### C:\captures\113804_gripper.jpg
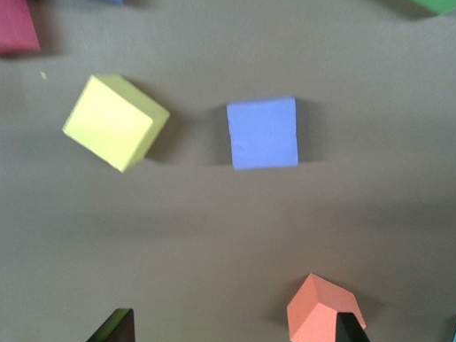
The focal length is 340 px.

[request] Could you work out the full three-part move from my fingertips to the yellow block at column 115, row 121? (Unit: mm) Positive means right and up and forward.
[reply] [-116, 119, 151]
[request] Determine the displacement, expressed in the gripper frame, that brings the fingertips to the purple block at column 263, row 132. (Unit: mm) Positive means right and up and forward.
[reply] [16, 109, 149]
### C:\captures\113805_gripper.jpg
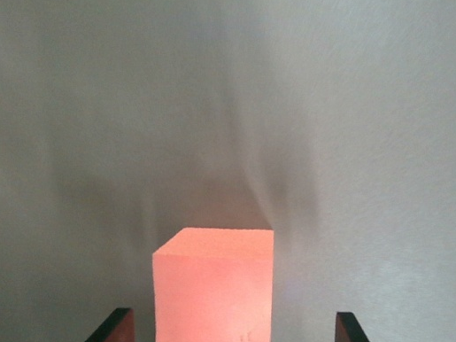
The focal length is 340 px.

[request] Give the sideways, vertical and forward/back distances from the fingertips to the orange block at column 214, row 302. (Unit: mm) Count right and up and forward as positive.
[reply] [-10, 14, 0]
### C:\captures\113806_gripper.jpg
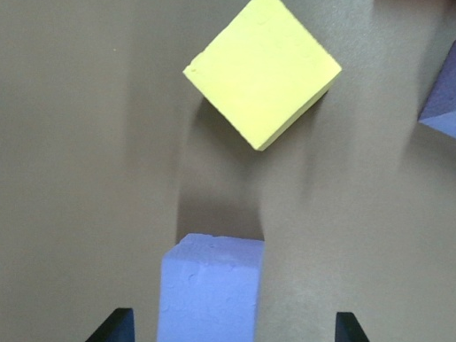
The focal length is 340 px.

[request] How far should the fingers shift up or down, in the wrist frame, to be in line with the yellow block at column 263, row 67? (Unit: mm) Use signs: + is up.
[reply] 131
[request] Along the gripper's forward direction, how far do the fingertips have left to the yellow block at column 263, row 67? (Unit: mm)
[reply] 31
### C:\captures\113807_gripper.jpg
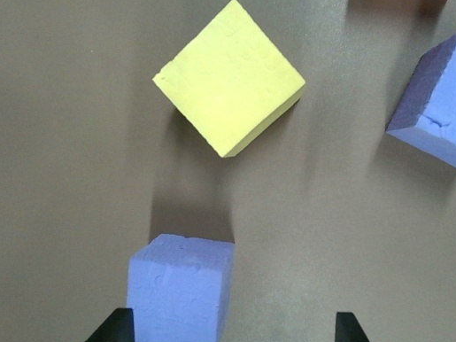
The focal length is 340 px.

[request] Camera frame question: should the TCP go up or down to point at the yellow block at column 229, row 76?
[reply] up
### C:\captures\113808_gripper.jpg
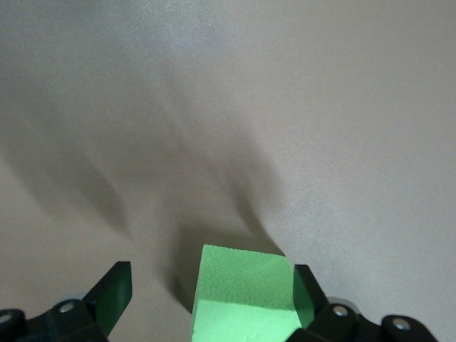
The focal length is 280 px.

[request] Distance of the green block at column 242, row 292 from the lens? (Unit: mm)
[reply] 152
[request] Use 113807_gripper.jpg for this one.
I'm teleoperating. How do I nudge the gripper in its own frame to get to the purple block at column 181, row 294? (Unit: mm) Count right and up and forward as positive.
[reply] [-36, 1, 45]
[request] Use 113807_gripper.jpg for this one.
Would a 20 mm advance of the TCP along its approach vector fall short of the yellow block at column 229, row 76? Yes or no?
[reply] yes
